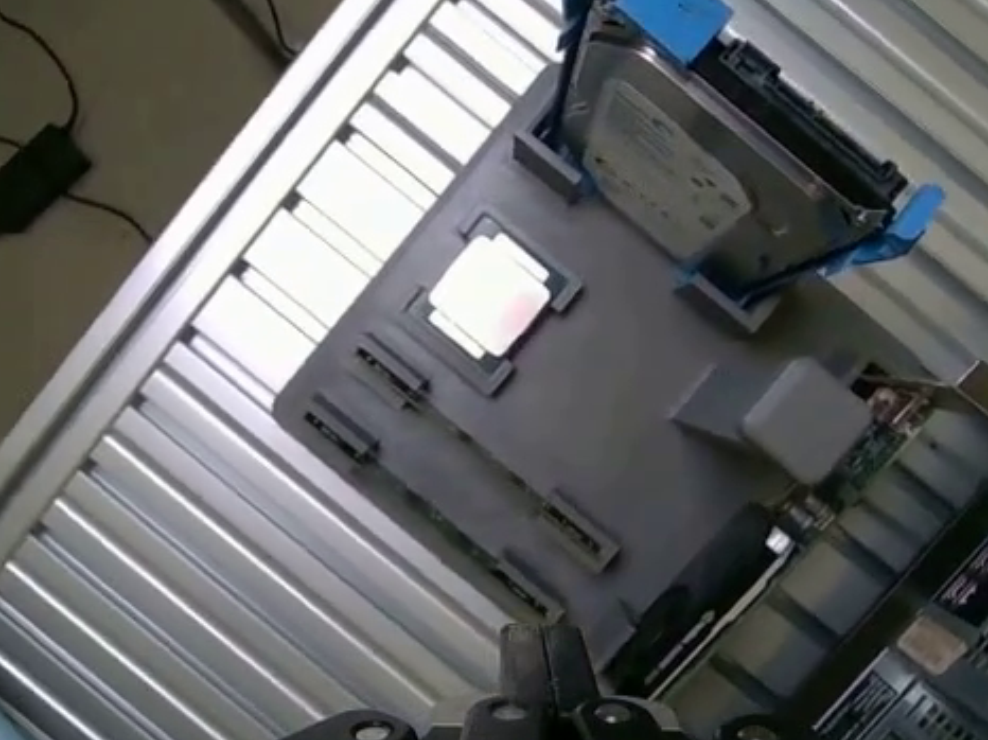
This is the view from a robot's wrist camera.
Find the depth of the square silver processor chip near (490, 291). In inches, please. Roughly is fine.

14 in

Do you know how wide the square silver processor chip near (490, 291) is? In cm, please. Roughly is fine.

4 cm

